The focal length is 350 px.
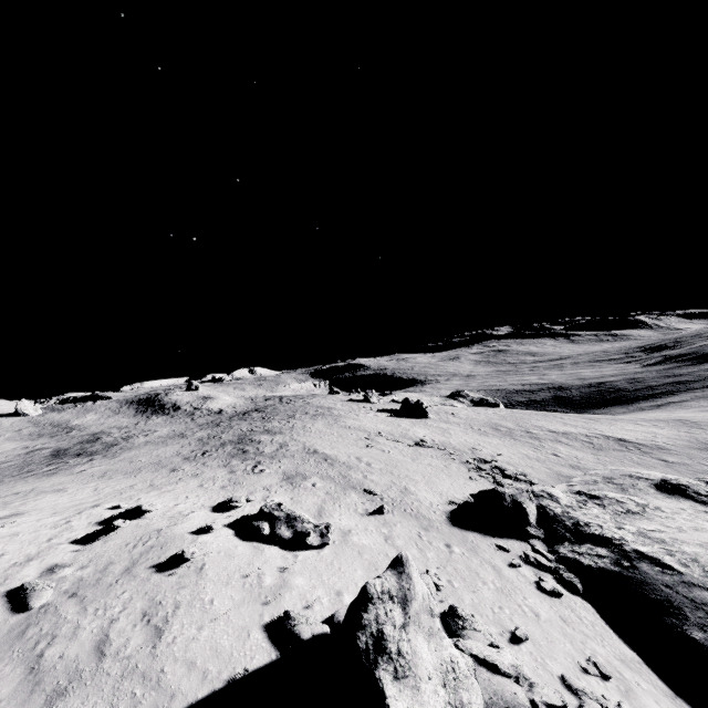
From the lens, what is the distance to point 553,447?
39531 mm

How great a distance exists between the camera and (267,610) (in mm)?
9828

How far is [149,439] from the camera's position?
41938mm

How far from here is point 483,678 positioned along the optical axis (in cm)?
895

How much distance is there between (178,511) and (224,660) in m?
8.45

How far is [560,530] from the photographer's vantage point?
18.8 meters

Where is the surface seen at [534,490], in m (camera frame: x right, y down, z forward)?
(11.42, 8.63, 22.36)

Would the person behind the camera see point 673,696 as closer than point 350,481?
Yes

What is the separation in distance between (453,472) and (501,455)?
9.77m

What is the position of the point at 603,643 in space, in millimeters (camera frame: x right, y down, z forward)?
(8401, 9742, 11922)

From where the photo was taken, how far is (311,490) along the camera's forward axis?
20062 mm

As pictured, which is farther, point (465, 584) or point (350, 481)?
point (350, 481)

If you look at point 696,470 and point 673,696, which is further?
point 696,470

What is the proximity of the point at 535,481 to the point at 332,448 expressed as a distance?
1692cm

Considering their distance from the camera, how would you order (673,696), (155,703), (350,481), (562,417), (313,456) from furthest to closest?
(562,417) → (313,456) → (350,481) → (673,696) → (155,703)

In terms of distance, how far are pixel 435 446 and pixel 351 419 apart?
12.7 meters

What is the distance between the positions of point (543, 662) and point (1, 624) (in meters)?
14.3

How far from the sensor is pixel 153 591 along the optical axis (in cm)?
983

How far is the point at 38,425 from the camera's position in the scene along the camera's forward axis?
6166cm

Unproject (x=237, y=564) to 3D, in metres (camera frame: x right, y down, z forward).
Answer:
(-3.76, 6.78, 11.39)

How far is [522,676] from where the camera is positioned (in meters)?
9.25

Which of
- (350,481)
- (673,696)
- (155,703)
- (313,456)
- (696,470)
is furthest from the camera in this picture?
(696,470)

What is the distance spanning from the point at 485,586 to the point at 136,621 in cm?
1169
